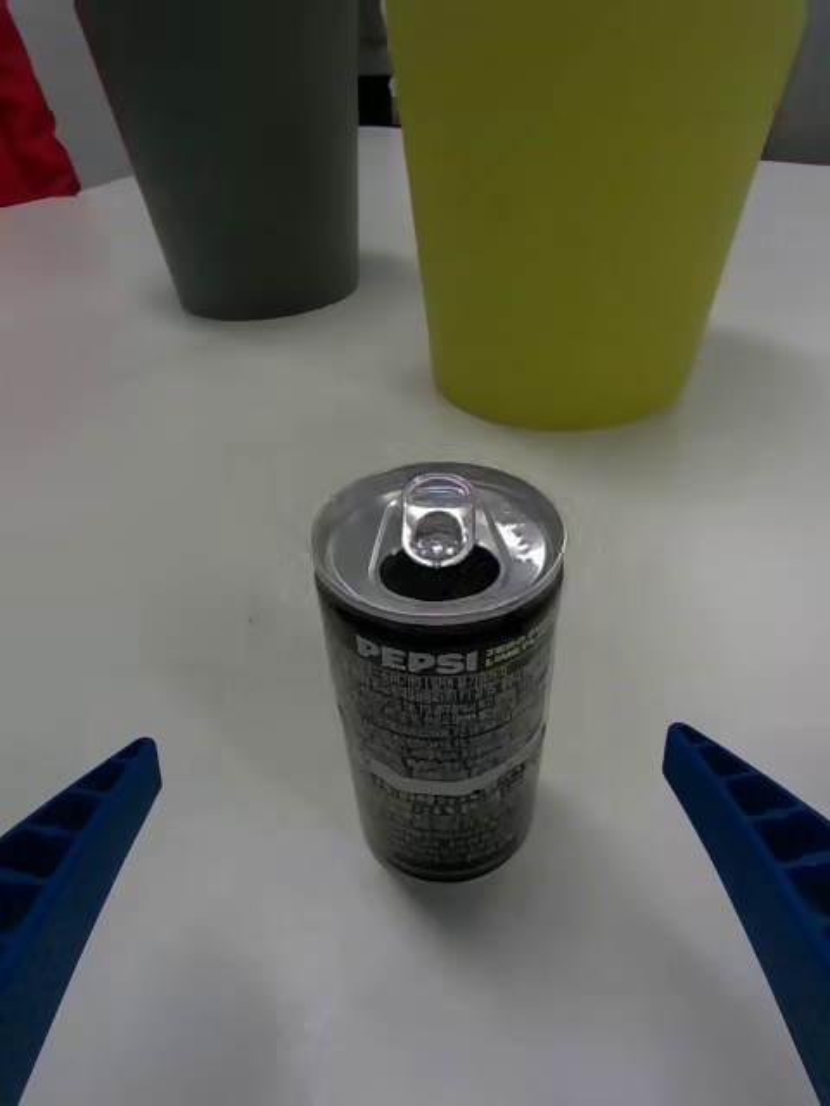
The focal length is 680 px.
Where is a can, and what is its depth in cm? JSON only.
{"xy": [440, 619], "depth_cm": 12.1}
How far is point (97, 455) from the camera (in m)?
0.373
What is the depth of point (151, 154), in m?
0.468
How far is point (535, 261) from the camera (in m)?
0.315
